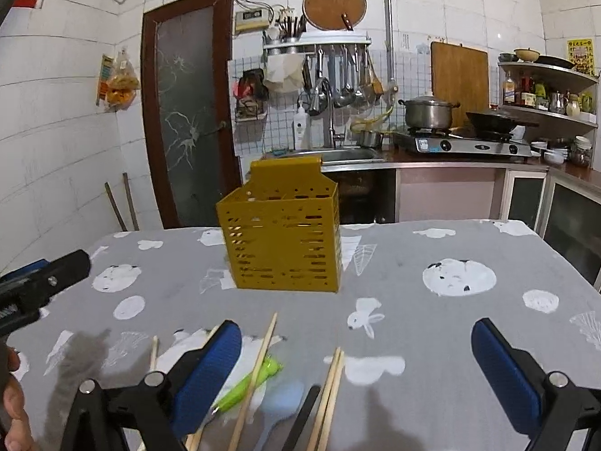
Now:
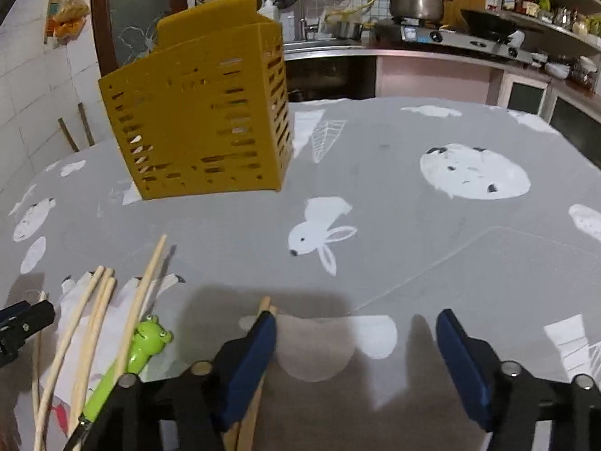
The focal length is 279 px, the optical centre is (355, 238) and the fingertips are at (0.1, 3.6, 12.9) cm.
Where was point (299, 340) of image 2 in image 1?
[355, 367]
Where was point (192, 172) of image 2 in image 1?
[281, 276]
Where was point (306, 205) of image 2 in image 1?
[356, 302]
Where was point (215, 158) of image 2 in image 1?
[299, 270]
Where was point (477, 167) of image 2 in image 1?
[459, 275]
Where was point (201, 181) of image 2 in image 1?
[287, 282]
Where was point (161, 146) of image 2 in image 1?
[262, 258]
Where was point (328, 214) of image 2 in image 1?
[368, 307]
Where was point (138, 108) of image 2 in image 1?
[248, 231]
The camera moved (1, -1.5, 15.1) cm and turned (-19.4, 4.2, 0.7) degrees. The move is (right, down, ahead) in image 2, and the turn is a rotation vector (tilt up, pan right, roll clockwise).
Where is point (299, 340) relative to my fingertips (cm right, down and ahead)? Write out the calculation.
Match in image 1: (355, 367)
Lens distortion: too large to triangulate
Depth ~ 12.8 cm
Right of the camera ~ -2.7 cm
Down from the camera ~ 5.0 cm
From the fingertips = (right, down, depth) - fingertips = (-2.7, 5.0, 12.8) - (0.1, 3.6, 12.9) = (-2.8, 1.4, -0.1) cm
Would closing now pinch that exact spot? maybe
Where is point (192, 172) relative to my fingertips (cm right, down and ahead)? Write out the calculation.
Match in image 1: (281, 276)
Lens distortion: too large to triangulate
Depth ~ 19.7 cm
Right of the camera ~ -13.4 cm
Down from the camera ~ -5.5 cm
From the fingertips = (right, down, depth) - fingertips = (-13.4, -5.5, 19.7) - (0.1, 3.6, 12.9) = (-13.5, -9.1, 6.8) cm
Would closing now pinch that exact spot? no
